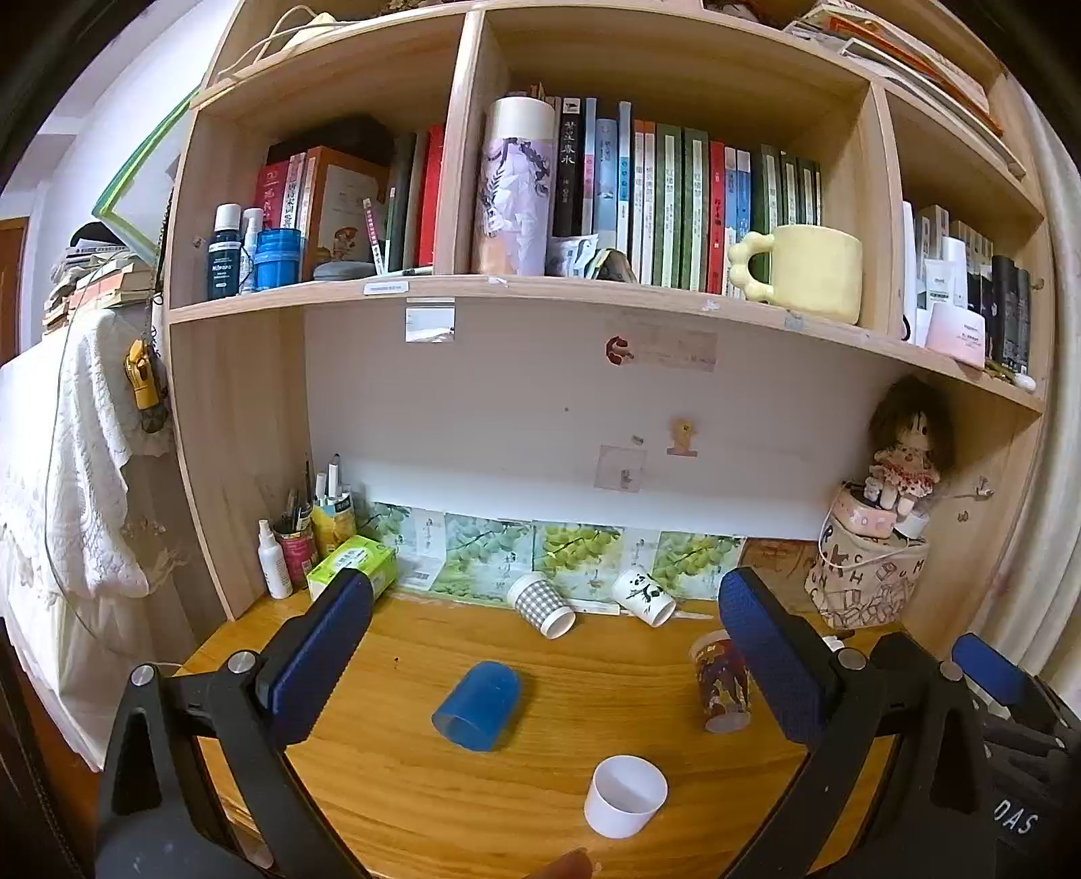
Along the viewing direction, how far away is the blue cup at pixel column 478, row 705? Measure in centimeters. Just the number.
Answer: 36
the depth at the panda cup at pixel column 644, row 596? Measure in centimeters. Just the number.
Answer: 57
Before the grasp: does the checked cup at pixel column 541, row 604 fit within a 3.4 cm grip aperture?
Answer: no
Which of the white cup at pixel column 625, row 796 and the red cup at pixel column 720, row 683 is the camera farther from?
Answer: red cup
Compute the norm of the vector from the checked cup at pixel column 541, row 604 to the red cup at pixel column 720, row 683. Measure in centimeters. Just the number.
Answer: 26
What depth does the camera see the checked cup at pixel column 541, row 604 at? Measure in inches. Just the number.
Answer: 21
